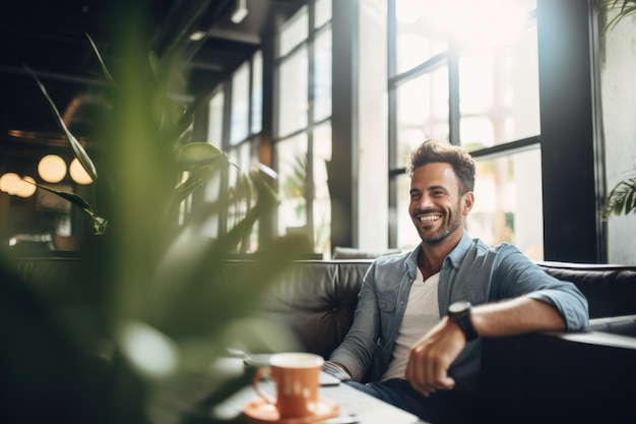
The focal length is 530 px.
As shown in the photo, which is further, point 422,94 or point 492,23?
point 422,94

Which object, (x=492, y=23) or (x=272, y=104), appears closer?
(x=492, y=23)

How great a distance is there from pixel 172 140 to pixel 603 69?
9.13 ft

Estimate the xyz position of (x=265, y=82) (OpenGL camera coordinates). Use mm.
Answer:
(-720, 1776, -7250)

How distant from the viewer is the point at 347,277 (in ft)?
7.42

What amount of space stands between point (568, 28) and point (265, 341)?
290cm

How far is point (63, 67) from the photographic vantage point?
840 cm

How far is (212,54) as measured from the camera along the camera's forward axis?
26.1ft

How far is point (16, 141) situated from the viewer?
986 cm

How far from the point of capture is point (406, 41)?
473cm

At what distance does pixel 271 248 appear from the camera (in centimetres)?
29

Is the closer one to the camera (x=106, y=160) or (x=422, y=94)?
(x=106, y=160)

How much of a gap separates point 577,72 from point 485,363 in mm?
1816

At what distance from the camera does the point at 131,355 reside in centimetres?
29

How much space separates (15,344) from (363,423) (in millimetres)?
716

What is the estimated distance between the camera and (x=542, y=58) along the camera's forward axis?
2.83 metres

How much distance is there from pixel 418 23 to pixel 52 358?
463 centimetres

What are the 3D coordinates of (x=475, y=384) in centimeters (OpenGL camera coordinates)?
(47, -52, -158)

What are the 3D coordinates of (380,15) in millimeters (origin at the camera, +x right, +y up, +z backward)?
(602, 1890, -5078)

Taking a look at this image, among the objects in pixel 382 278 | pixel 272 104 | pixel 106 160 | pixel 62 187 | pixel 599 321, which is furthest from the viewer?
pixel 62 187

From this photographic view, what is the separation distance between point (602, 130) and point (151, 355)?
2761 mm

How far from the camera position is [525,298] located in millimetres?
1326

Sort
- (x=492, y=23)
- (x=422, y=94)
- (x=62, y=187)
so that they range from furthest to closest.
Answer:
1. (x=62, y=187)
2. (x=422, y=94)
3. (x=492, y=23)
